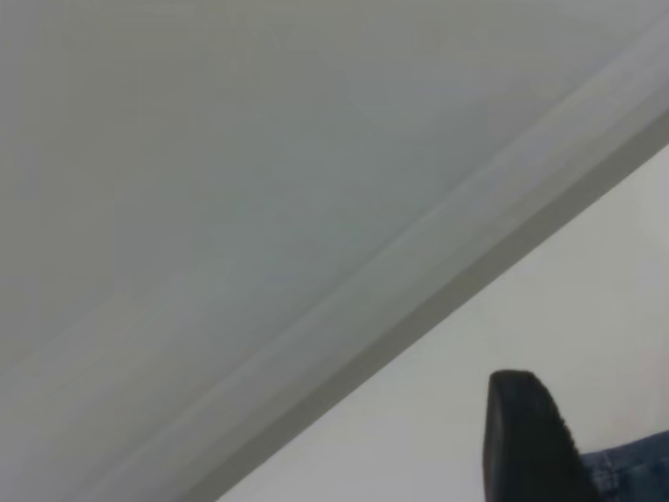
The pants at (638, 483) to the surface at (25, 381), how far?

approximately 39.8 cm

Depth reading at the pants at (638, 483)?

approximately 46.5 cm

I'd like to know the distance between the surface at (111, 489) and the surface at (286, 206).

approximately 26.2 cm

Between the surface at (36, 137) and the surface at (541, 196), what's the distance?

approximately 42.1 cm

